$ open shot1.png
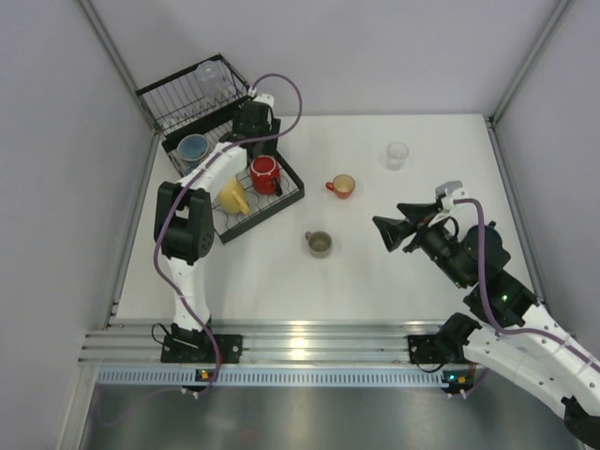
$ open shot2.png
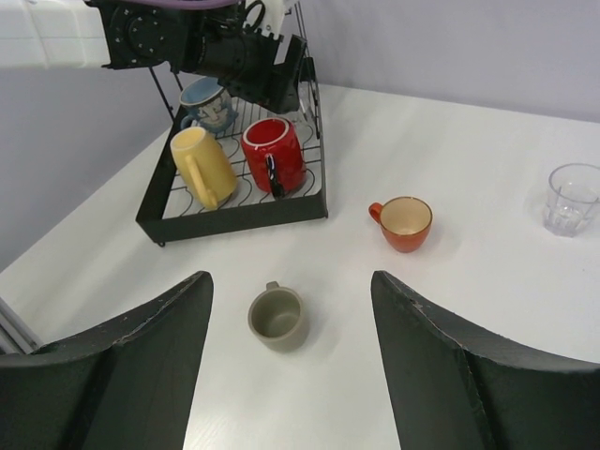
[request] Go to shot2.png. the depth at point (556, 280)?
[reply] approx. 0.415 meters
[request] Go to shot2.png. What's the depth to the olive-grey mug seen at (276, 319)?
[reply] approx. 0.455 meters
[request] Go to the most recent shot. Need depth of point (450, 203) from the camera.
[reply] approx. 0.520 meters
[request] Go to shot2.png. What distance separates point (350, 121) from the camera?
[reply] approx. 0.694 meters
